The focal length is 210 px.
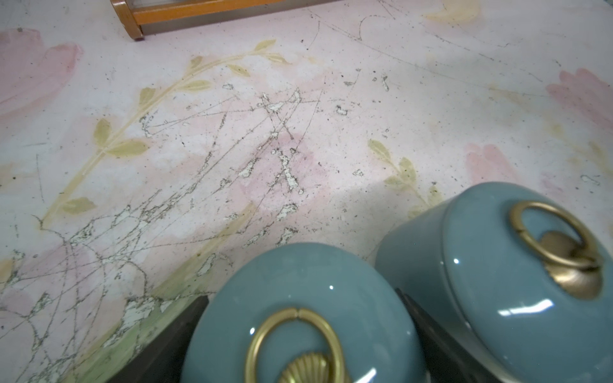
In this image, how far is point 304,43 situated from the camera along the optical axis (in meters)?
0.244

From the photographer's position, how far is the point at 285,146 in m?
0.187

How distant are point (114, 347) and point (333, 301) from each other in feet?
0.459

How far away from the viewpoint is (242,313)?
0.061m

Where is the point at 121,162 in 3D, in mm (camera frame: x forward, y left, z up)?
(165, 139, 17)

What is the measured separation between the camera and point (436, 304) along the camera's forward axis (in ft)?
0.286

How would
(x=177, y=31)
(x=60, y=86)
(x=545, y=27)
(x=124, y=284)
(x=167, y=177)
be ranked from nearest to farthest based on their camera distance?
1. (x=124, y=284)
2. (x=167, y=177)
3. (x=60, y=86)
4. (x=177, y=31)
5. (x=545, y=27)

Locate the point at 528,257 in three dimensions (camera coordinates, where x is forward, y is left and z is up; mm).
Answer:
(74, -78, -23)

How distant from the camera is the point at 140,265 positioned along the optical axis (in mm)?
139

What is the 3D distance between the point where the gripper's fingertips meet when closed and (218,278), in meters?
0.072

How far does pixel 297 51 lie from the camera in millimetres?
238

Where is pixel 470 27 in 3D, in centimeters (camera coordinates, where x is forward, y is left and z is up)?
(29.7, -23.4, 20.6)

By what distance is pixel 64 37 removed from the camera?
0.208 metres

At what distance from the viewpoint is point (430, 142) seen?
0.207m

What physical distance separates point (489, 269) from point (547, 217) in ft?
0.104

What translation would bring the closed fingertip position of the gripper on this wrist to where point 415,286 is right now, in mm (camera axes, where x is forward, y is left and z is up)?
(5, -53, 7)

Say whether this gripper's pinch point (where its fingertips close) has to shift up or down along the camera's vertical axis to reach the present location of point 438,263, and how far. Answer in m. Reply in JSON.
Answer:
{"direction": "up", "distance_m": 0.022}

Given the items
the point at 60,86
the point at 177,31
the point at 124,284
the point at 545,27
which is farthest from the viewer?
the point at 545,27

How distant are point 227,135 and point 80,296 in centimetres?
13.6

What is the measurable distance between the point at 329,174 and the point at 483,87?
8.73 inches

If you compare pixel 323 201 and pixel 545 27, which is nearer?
pixel 323 201

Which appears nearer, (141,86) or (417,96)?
(141,86)

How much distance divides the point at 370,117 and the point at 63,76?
28.2cm

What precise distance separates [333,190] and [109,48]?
251 millimetres

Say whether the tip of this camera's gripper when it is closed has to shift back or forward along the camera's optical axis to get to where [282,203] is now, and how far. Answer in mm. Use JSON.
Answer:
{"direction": "forward", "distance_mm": 71}

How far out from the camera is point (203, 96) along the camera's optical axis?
0.653 feet

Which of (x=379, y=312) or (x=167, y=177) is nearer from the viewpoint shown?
(x=379, y=312)
